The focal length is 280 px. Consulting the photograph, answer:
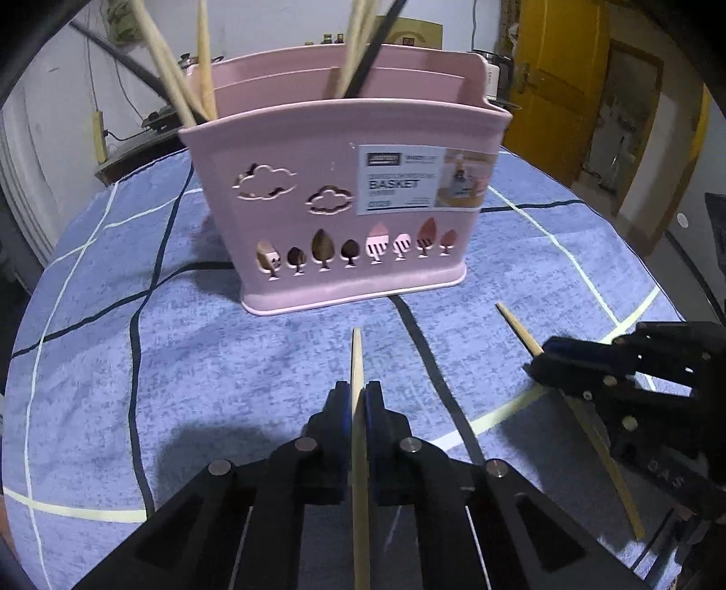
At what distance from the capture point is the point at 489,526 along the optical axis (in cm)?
5.1

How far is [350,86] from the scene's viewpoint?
8.9 cm

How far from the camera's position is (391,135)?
9.1cm

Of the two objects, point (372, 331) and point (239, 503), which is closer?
point (239, 503)

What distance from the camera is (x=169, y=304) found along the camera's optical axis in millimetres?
151

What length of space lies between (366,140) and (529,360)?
13.9cm

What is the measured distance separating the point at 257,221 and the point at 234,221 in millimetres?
10

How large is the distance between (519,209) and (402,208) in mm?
185

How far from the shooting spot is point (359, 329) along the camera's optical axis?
14.6cm

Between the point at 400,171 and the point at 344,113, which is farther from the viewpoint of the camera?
the point at 400,171

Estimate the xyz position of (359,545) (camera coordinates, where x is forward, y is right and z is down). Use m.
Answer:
(0.082, 0.000, 0.089)

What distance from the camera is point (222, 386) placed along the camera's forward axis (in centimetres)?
12.5

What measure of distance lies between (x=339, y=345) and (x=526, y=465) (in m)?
0.114

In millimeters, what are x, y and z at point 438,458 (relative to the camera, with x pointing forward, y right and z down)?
(72, 23, 41)

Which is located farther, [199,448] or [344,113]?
[199,448]

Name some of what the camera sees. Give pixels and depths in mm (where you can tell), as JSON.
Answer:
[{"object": "pink basket", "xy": [345, 204], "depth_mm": 117}, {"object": "door", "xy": [558, 68]}]

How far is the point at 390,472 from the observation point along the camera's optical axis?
0.235 ft

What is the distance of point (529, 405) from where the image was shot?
121 millimetres
